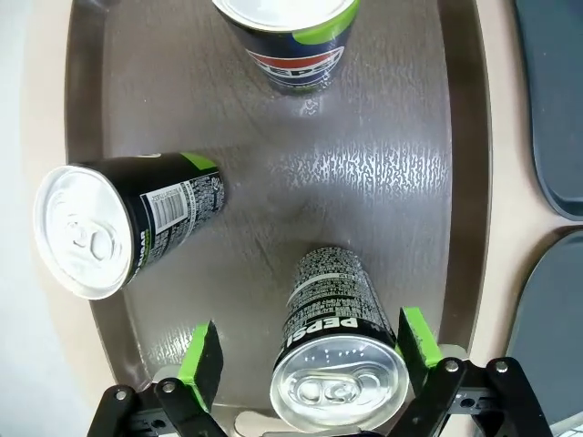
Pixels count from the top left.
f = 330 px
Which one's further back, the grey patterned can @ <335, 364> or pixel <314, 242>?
pixel <314, 242>

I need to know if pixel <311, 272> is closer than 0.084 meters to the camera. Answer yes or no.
no

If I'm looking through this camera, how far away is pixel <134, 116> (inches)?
8.2 inches

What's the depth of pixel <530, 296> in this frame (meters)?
0.219 meters

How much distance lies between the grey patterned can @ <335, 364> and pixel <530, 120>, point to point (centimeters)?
22.1 centimeters

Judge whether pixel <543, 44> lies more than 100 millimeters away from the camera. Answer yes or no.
yes

